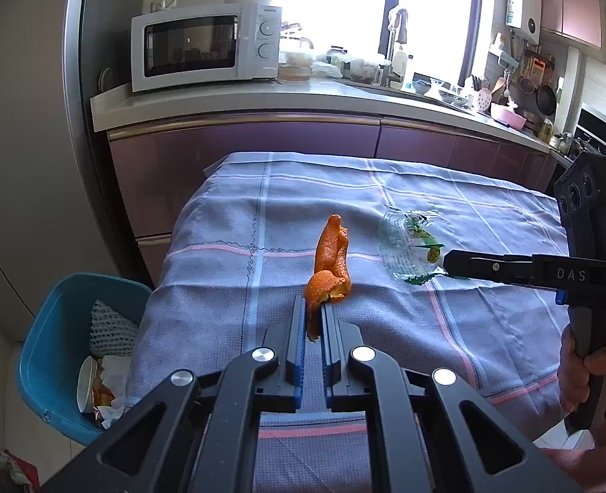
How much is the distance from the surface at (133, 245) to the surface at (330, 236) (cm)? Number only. 76.3
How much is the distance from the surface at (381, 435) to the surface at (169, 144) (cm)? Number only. 64.7
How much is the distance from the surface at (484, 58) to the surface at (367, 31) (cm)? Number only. 88.9
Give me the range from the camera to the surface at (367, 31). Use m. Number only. 0.984
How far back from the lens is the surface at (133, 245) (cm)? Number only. 70.0
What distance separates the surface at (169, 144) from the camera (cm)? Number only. 52.8
